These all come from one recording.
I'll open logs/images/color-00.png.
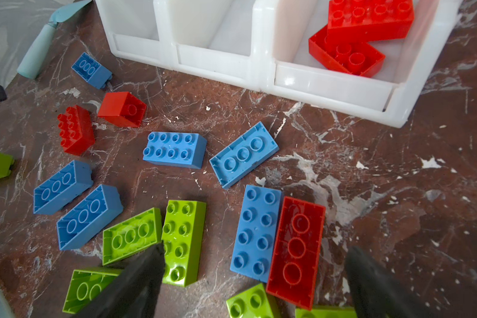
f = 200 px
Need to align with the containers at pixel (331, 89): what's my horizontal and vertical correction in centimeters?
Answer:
6.6 centimeters to the right / 4.6 centimeters up
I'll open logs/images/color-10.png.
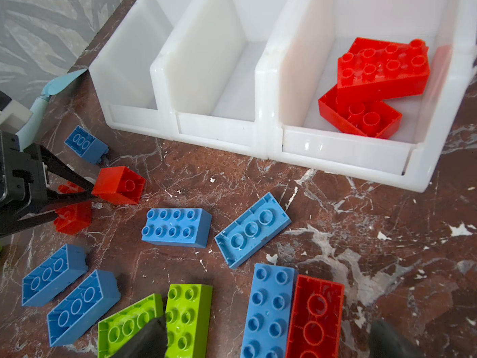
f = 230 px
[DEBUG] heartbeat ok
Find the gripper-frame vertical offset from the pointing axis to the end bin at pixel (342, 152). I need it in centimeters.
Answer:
4.0 centimeters up
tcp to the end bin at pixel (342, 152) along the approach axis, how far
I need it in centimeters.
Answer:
around 10.4 centimeters
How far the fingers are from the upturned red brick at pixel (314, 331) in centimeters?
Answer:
around 7.3 centimeters
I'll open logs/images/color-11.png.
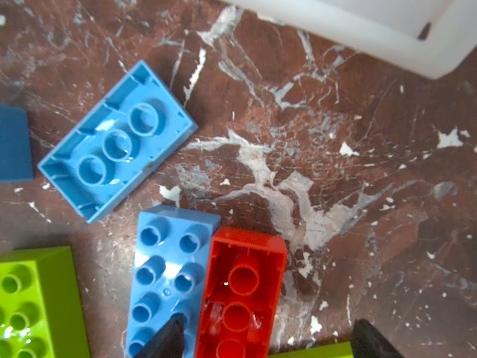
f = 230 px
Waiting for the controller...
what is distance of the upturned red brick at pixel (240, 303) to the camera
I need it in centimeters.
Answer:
around 9.7 centimeters
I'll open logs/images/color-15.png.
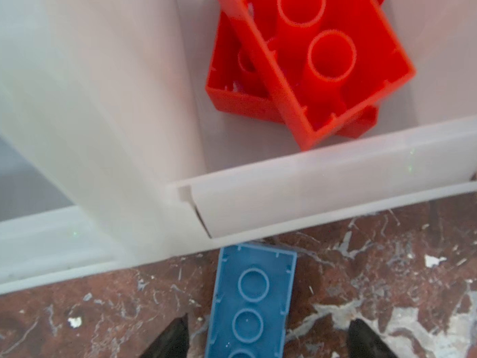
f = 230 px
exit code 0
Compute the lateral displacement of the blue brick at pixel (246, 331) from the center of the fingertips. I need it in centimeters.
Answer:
0.7 centimeters to the left
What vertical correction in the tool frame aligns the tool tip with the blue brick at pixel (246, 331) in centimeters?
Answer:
0.3 centimeters down
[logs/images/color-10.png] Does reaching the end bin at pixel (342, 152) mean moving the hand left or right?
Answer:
right
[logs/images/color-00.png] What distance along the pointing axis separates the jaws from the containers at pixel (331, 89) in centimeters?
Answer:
around 10.2 centimeters
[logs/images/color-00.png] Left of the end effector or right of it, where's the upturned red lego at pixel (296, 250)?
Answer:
right
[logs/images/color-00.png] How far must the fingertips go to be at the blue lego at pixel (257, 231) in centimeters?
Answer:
around 7.3 centimeters
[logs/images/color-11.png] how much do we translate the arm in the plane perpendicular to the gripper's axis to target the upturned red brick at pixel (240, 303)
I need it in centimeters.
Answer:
0.9 centimeters to the left / 0.7 centimeters up
